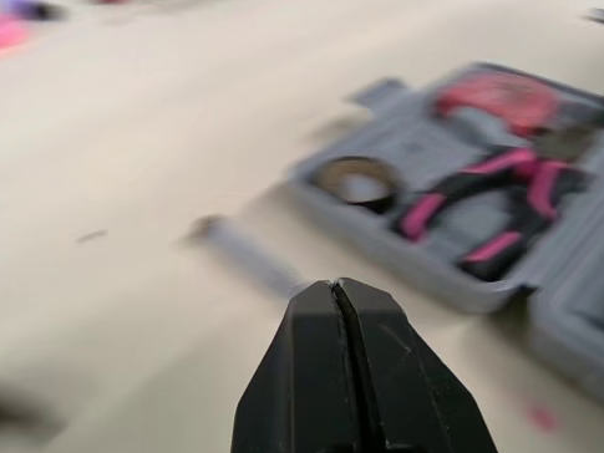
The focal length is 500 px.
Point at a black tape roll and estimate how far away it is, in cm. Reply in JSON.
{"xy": [330, 176], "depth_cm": 26.8}
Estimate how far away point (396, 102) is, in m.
0.329
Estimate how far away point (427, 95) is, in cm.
33.1
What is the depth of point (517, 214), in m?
0.237
